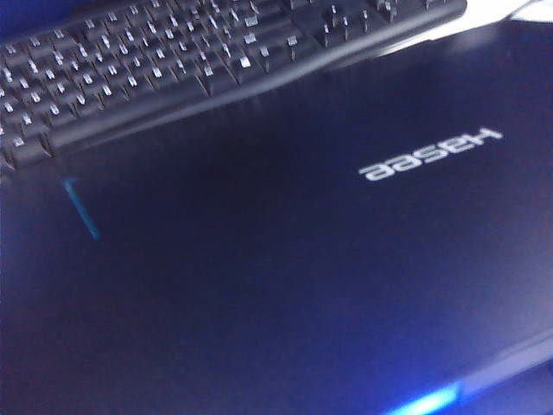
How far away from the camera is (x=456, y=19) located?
0.848ft

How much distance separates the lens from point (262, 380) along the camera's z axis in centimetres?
6.7

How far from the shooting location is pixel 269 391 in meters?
0.066

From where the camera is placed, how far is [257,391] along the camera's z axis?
66mm
